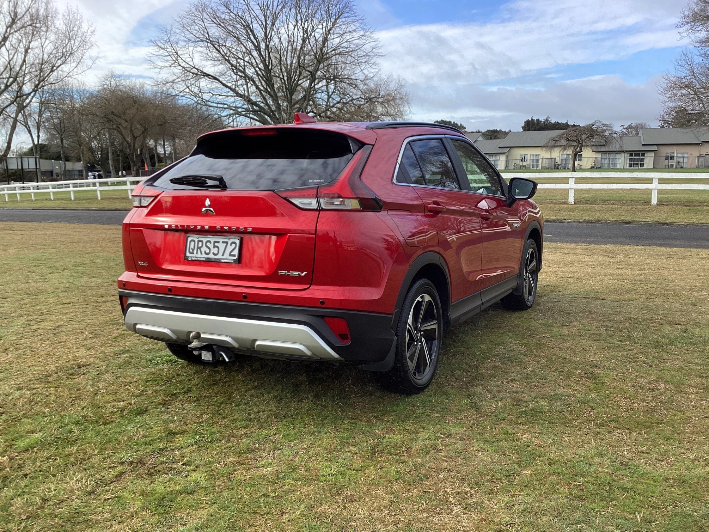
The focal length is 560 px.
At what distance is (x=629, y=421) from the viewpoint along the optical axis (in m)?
3.28

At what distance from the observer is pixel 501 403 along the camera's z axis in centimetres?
353

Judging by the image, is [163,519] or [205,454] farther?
[205,454]

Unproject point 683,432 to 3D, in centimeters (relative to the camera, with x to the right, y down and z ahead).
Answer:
(183, 92, 313)

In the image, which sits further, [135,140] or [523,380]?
[135,140]

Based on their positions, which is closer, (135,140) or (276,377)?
(276,377)

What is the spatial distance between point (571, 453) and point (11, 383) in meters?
3.54

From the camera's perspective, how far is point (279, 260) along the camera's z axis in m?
3.06

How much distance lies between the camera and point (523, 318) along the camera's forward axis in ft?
18.5

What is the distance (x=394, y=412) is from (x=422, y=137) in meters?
1.92

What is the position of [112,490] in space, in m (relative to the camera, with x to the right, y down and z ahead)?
(-1.10, 1.03, 2.56)

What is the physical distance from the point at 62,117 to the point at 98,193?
46252mm

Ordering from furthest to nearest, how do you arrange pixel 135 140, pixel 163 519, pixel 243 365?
pixel 135 140 > pixel 243 365 > pixel 163 519

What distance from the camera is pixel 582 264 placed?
28.6 feet

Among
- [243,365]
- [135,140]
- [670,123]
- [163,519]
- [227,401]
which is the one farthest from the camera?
[135,140]

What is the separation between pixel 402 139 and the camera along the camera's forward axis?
3691mm

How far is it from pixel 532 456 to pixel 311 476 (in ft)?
3.69

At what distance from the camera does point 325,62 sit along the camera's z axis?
36.2m

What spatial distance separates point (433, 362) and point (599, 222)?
13742 mm

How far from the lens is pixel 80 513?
241 cm

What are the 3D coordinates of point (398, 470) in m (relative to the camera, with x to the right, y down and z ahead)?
(0.22, 1.00, 2.76)

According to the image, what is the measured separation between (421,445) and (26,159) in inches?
3330

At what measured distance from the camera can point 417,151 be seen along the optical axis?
12.7 ft
